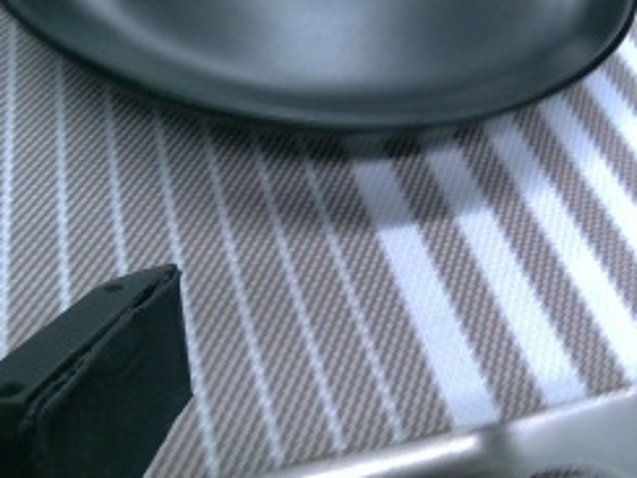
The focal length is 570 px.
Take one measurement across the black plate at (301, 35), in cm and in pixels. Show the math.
Physical size: about 15.5 cm
Edges: (43, 36), (620, 36)
Apparent size = 620 - 43 = 577 px
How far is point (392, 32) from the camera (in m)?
0.191
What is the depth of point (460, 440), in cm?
11.6
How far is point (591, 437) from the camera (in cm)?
12.3
